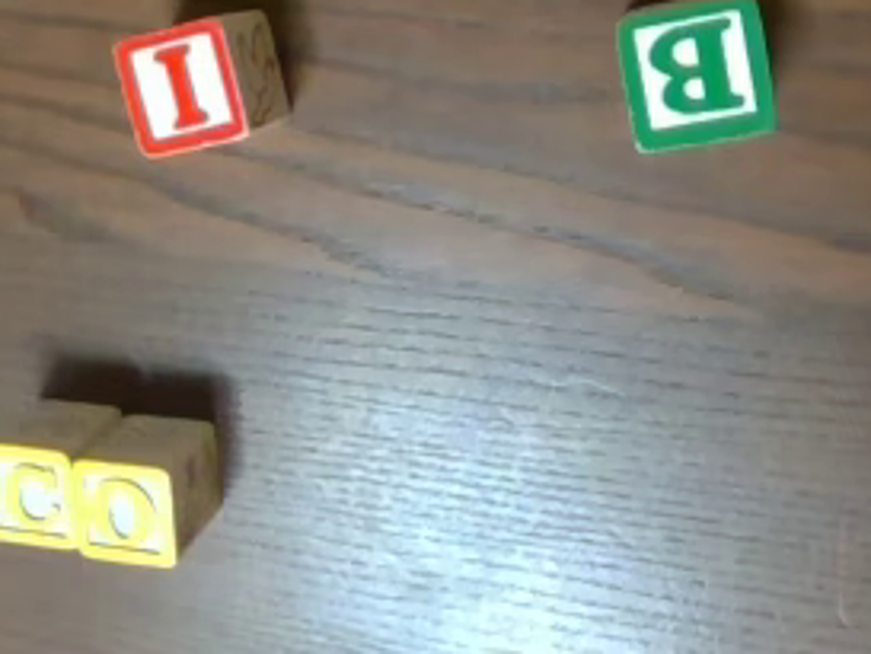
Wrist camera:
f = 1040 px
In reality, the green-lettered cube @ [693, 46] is 2.9 centimetres wide.
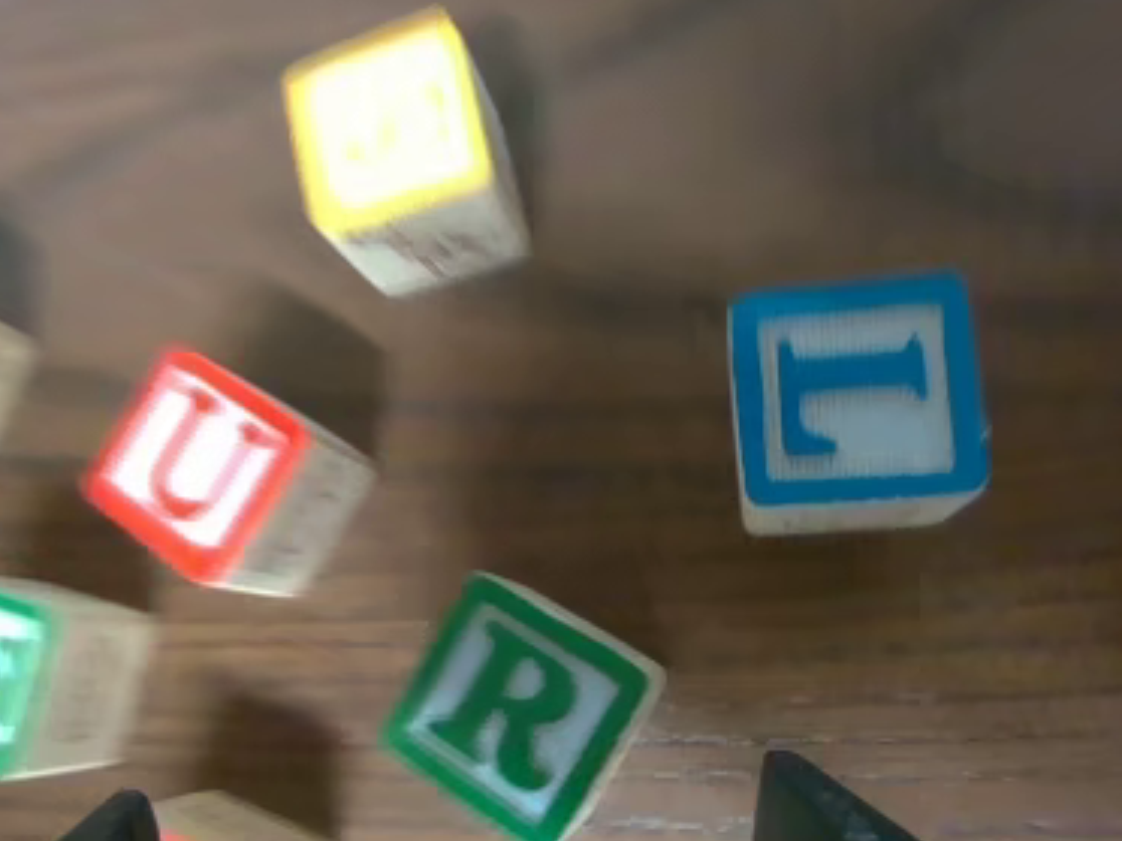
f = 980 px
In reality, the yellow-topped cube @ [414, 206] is 3.3 centimetres wide.
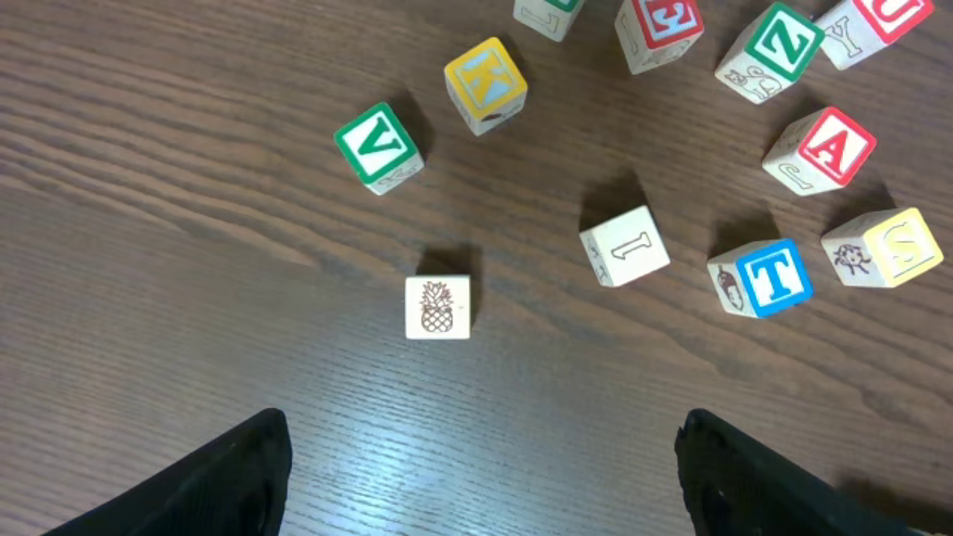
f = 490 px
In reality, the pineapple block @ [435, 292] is 3.0 centimetres wide.
